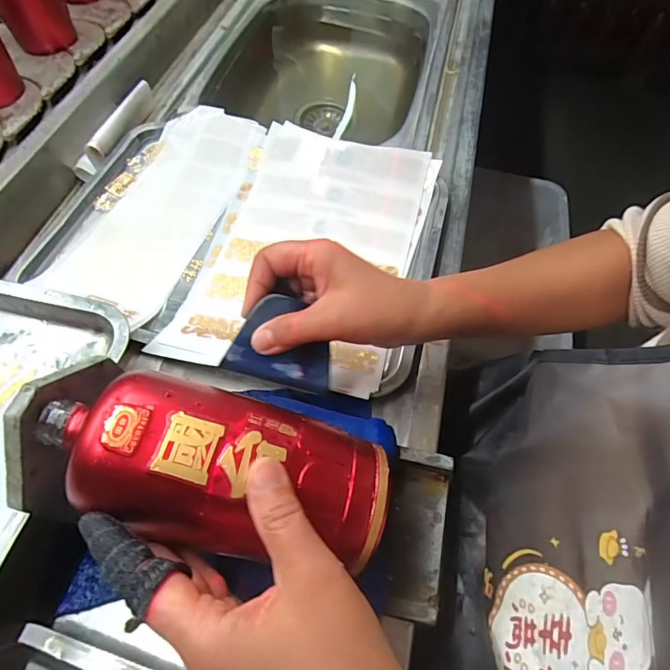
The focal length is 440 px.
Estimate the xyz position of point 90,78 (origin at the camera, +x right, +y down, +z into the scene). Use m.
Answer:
(-0.317, -0.332, 0.566)

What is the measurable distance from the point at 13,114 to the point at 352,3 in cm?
57.9

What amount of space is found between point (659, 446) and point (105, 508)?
0.26 m

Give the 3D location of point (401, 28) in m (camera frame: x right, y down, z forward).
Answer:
(0.115, -0.530, 0.756)

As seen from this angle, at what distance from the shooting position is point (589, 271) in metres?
0.32

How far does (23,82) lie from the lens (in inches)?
21.79

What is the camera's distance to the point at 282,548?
189 mm

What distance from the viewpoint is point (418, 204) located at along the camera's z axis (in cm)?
47.0

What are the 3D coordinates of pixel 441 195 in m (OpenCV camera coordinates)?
(0.113, -0.147, 0.460)

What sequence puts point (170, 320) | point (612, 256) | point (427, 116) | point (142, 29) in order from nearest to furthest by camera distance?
point (612, 256) < point (170, 320) < point (427, 116) < point (142, 29)

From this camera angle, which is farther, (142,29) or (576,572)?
(142,29)

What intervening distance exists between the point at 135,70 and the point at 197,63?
9.0 cm

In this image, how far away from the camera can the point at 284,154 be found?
501mm

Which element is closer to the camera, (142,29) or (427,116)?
(427,116)

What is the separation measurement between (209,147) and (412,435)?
1.346 ft

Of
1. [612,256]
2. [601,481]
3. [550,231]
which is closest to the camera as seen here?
[601,481]

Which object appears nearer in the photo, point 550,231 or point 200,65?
point 200,65

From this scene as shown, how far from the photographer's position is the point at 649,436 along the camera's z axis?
19.4 cm

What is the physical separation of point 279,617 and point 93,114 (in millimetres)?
619

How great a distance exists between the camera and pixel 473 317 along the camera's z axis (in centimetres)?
30.1

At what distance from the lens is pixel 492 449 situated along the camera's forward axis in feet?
1.19

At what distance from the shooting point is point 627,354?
8.22 inches
